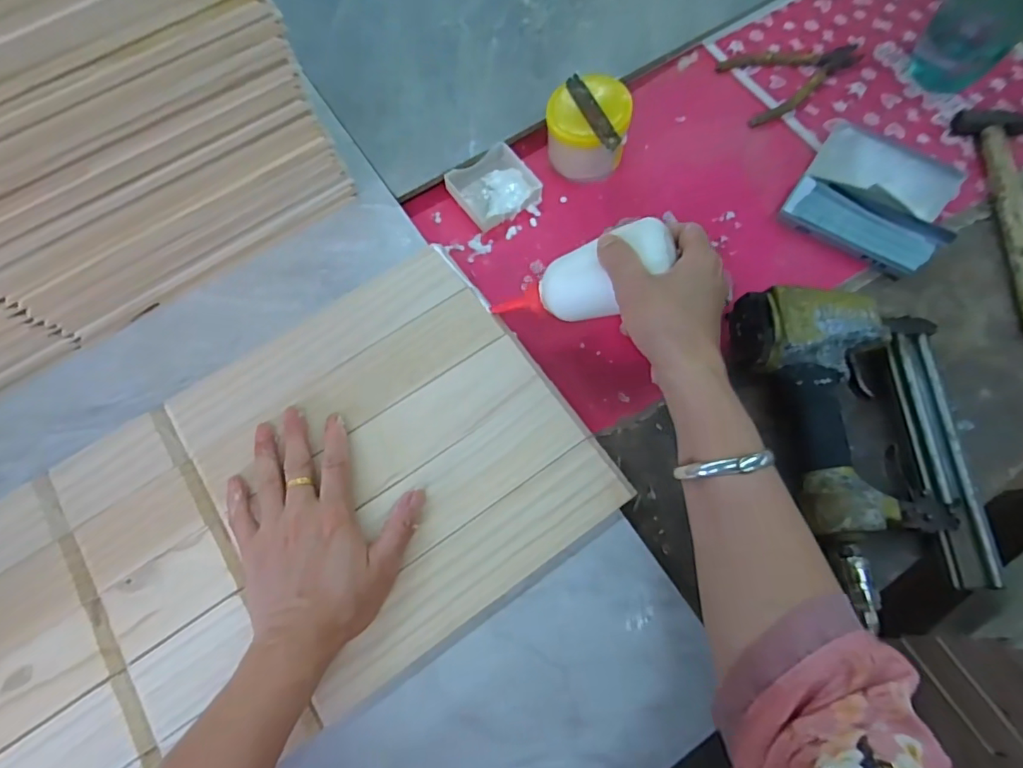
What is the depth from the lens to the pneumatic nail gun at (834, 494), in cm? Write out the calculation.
Opposite edges: (751, 293), (878, 632)
Real size parallel to the image plane ≈ 27.8 cm
Apparent size = √((878 − 751)² + (632 − 293)²) = 362 px
Focal length ≈ 540 px
Distance = focal length × real size / apparent size = 540 × 27.8 / 362 = 41.5 cm
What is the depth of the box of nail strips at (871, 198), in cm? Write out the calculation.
Opposite edges: (809, 165), (953, 237)
Real size parallel to the image plane ≈ 15.5 cm
Apparent size = √((953 − 809)² + (237 − 165)²) = 161 px
Distance = focal length × real size / apparent size = 540 × 15.5 / 161 = 52.0 cm
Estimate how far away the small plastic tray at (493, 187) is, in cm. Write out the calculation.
Opposite edges: (461, 208), (529, 168)
Real size parallel to the image plane ≈ 8.0 cm
Apparent size = √((529 − 461)² + (208 − 168)²) = 79 px
Distance = focal length × real size / apparent size = 540 × 8.0 / 79 = 54.7 cm
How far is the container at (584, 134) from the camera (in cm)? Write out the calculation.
Opposite edges: (591, 73), (591, 181)
Real size parallel to the image plane ≈ 10.6 cm
Apparent size = 181 − 73 = 108 px
Distance = focal length × real size / apparent size = 540 × 10.6 / 108 = 53.0 cm
